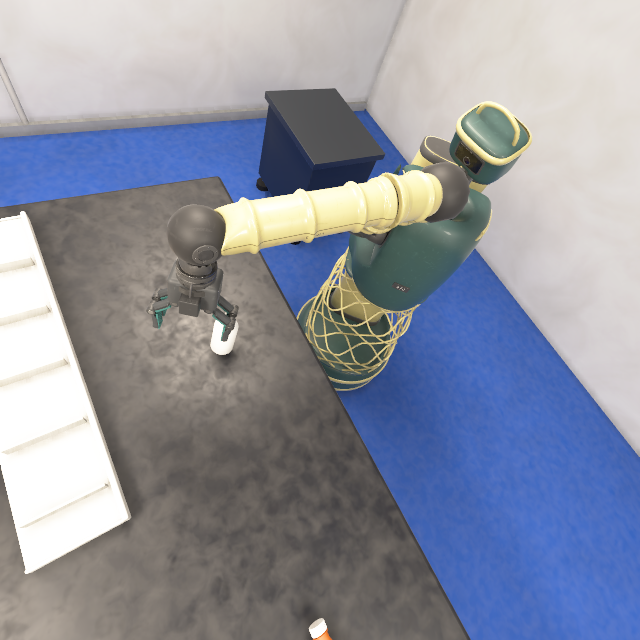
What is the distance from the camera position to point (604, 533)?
204.5cm

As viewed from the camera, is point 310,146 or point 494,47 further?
point 494,47

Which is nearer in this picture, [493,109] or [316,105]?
[493,109]

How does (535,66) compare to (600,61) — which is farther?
(535,66)

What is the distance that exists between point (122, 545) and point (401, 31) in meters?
3.623

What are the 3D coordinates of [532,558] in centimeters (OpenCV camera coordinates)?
(109.3, 122.6, 187.1)

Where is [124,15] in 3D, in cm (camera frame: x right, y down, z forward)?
(-109.3, -170.2, 203.5)

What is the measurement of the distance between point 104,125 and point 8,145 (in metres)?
0.560

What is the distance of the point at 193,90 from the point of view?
8.408 feet

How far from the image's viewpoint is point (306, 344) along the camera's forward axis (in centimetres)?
106.8

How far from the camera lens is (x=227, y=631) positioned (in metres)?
0.720

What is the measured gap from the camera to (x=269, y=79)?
2.764 m

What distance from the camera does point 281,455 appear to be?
903 mm

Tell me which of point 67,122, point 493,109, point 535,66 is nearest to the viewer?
point 493,109

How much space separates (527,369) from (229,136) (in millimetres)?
2737

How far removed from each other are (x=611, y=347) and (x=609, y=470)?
2.498 ft

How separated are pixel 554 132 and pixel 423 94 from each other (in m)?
1.119

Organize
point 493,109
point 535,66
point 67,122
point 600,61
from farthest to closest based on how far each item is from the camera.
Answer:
point 67,122
point 535,66
point 600,61
point 493,109

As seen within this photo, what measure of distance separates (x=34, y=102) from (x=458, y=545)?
11.231ft

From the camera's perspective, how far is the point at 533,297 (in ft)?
8.651

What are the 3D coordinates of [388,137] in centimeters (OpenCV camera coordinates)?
(62.8, -167.2, 333.5)

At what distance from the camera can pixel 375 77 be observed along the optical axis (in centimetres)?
322.4

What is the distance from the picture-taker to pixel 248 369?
985mm
